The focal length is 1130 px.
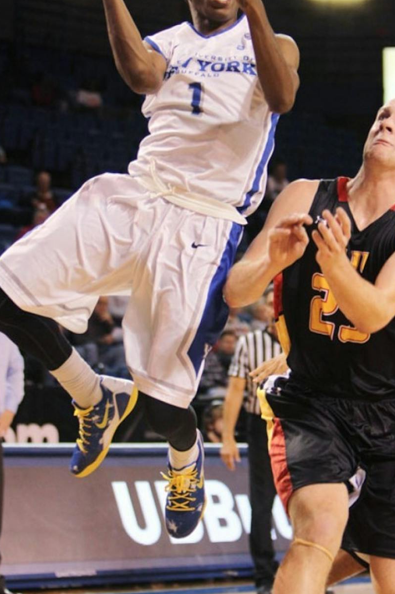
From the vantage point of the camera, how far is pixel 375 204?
163 inches

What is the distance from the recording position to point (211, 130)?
4455mm

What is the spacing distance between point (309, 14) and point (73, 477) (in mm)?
14238

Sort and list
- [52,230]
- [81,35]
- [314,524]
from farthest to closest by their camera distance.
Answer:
1. [81,35]
2. [52,230]
3. [314,524]

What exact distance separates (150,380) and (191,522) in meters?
0.82

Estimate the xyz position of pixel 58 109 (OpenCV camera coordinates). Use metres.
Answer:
(-2.10, -2.84, 16.99)

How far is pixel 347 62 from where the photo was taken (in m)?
21.1

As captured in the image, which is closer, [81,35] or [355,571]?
[355,571]

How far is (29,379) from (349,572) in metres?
6.36

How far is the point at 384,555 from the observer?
12.7 feet

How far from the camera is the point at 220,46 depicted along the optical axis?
456 cm

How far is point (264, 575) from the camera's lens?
26.2 ft

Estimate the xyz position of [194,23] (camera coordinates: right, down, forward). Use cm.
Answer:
(-1, -115, 472)

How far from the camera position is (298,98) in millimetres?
21037

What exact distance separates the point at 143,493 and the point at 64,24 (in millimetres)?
12599

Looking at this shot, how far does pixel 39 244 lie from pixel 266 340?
160 inches

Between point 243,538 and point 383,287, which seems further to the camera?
point 243,538

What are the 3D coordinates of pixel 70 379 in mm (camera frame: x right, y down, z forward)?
(-525, 340, 4666)

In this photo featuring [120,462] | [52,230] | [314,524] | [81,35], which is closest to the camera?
[314,524]

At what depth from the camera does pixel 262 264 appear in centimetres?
381

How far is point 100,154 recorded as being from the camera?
16411mm

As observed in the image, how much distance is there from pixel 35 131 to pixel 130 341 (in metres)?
12.1

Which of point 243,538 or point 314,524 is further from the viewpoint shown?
point 243,538
